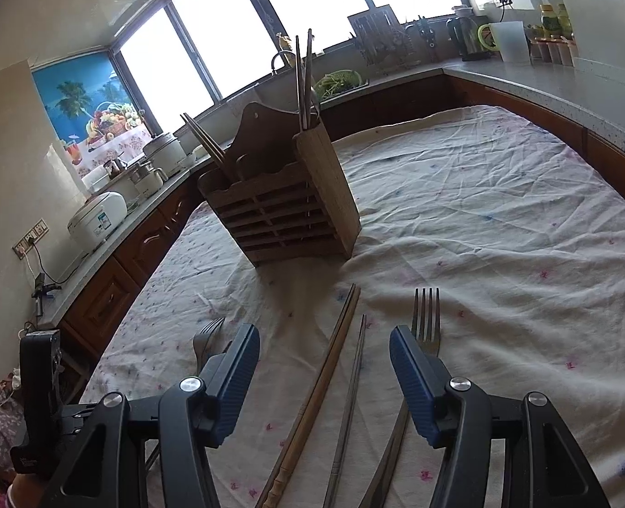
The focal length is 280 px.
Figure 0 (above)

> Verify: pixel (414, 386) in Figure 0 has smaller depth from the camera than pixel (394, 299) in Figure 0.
yes
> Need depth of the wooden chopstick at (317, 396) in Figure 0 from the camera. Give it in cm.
18.6 cm
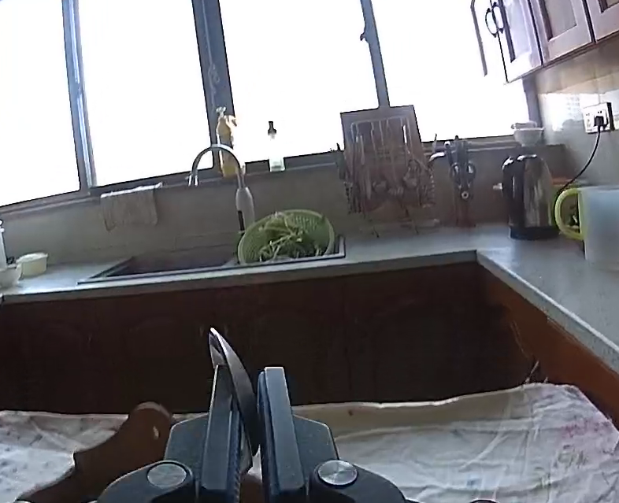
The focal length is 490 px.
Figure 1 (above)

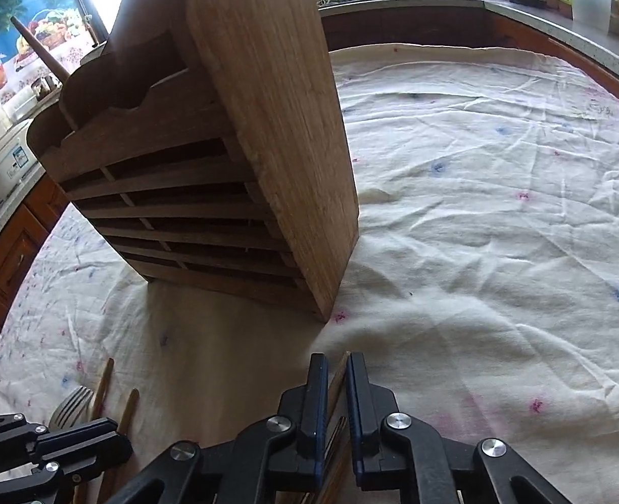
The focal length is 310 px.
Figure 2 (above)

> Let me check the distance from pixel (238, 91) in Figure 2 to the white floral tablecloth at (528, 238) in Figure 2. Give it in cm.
15.2 cm
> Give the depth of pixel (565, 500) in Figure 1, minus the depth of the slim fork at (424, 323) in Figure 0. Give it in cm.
15.4 cm
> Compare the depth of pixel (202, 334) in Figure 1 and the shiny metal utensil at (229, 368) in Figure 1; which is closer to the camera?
the shiny metal utensil at (229, 368) in Figure 1
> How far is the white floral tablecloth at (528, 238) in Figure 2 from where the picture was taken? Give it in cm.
13.5 cm
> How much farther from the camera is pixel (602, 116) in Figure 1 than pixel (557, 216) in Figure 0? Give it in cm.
113.0 cm
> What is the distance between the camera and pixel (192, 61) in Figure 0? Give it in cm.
168.2 cm
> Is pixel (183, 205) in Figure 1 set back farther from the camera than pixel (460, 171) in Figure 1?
yes
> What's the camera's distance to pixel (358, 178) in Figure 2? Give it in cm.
20.1 cm
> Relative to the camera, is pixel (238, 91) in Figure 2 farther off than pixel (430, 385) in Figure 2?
no
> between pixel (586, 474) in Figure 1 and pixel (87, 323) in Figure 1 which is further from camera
pixel (87, 323) in Figure 1
